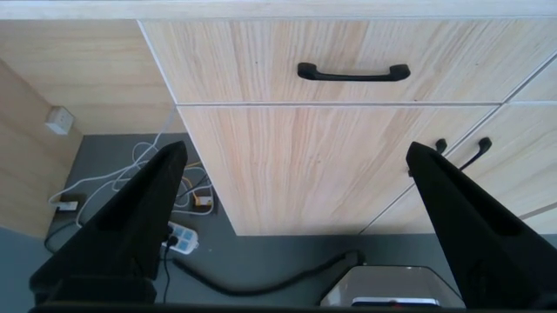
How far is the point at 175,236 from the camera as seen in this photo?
3.281 ft

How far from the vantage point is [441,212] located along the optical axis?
0.106 meters

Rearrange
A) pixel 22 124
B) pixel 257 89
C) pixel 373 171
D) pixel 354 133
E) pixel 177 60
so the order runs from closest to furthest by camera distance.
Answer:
pixel 177 60 < pixel 257 89 < pixel 354 133 < pixel 373 171 < pixel 22 124

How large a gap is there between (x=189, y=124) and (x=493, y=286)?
399 mm

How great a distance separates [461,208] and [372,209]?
2.359 ft

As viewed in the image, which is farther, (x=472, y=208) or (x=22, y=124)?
(x=22, y=124)

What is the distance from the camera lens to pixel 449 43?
308 millimetres

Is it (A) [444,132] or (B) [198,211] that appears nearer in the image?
(A) [444,132]

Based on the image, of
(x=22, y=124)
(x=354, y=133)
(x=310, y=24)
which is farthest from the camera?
(x=22, y=124)

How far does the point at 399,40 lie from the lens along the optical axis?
30.2cm

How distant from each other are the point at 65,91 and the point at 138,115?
0.230 metres

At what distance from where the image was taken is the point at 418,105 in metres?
0.398

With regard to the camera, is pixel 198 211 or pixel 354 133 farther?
pixel 198 211

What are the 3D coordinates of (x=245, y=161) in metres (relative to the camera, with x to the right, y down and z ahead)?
(-0.061, 0.002, 0.521)

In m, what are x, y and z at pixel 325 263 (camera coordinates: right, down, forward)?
(0.156, 0.353, 0.990)

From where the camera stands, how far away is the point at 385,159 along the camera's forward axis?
21.01 inches

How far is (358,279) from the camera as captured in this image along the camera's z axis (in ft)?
2.484

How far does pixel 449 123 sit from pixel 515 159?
0.755 ft

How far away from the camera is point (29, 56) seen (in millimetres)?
844

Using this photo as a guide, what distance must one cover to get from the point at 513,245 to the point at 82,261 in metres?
0.111

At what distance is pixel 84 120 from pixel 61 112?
0.270 ft

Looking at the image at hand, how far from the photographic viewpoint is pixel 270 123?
1.386ft

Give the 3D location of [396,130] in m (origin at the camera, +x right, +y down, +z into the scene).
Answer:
(0.180, -0.046, 0.452)
